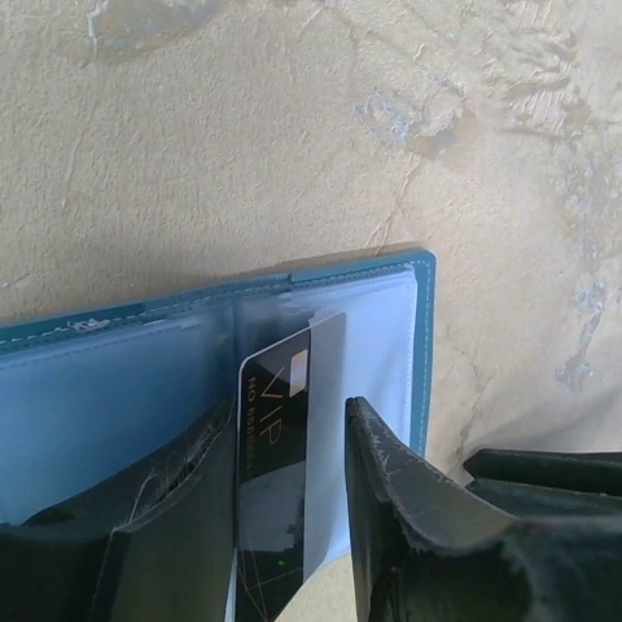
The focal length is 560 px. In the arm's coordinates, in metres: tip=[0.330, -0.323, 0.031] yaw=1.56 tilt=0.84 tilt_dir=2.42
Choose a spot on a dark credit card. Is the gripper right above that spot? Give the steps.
Dark credit card: at (275, 369)
Spot straight below the gripper: (288, 407)
Error right in the image ~ -0.004 m
Error up in the image ~ 0.012 m
Image right, in the arm's axes = (cos(yaw), sin(yaw)) = (cos(1.56), sin(1.56)) = (0.011, 1.000)
Image up, in the arm's axes = (-sin(yaw), cos(yaw)) = (-1.000, 0.011)
Move = error right * image right + error up * image up = -0.004 * (0.011, 1.000) + 0.012 * (-1.000, 0.011) = (-0.012, -0.004) m
New position = tip + move = (0.330, -0.323) + (-0.012, -0.004) = (0.318, -0.327) m
Distance to move = sqrt((-0.012)**2 + (-0.004)**2) = 0.013 m
Lined up (within 0.02 m)? 0.013 < 0.02, so yes
